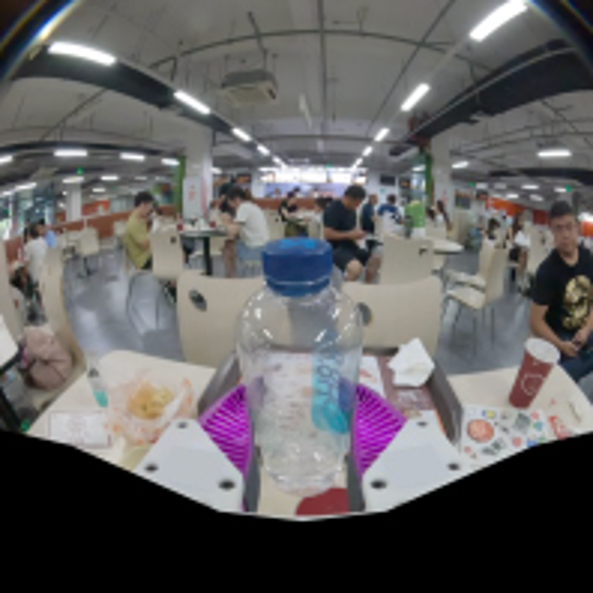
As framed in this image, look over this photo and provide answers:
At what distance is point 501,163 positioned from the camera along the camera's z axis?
4.887m

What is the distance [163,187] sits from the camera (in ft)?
21.057

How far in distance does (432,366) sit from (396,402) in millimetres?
110

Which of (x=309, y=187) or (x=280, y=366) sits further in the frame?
(x=309, y=187)

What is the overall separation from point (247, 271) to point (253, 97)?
3007 mm

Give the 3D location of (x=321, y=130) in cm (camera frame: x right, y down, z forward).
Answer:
(67.9, -459.2, 617.9)

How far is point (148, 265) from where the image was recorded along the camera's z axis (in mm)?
2430

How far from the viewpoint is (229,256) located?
9.491 feet

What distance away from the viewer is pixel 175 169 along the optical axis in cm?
633.4

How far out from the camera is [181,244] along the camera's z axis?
1950 millimetres

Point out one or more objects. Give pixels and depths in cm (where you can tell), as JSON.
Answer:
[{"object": "table", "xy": [495, 390], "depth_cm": 38.8}, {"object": "clear plastic cup", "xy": [142, 408]}, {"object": "red paper cup", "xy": [531, 372]}, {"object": "dark shirt", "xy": [570, 289]}, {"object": "clear plastic water bottle", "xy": [300, 369]}, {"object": "white napkin", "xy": [414, 366], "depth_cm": 46.3}]

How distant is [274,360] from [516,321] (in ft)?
10.959

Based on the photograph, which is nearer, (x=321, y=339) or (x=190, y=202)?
(x=321, y=339)

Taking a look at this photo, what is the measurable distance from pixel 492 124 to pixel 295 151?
554.7 centimetres

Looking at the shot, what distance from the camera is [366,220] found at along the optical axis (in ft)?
14.064

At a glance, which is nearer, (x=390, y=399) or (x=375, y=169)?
(x=390, y=399)

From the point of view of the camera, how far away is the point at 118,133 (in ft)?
14.741

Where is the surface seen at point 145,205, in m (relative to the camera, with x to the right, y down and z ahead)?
(-1.581, -0.922, 2.263)
